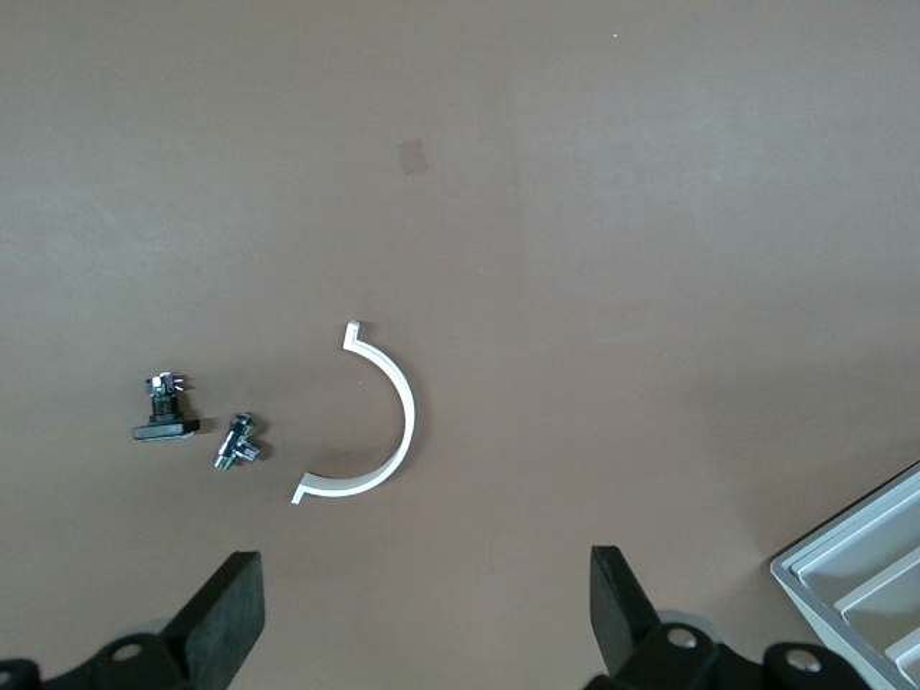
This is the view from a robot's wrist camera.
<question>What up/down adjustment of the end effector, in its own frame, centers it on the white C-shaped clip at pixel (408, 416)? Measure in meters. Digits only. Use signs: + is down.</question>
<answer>0.036</answer>
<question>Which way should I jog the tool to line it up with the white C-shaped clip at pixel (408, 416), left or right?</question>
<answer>left</answer>
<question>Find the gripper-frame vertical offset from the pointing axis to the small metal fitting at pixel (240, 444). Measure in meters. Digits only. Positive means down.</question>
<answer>0.066</answer>
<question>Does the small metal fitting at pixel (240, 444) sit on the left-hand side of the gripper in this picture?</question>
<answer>yes</answer>
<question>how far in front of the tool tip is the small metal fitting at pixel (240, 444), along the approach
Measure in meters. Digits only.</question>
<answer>0.389</answer>
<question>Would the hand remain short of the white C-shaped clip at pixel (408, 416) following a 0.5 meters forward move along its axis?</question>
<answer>no</answer>
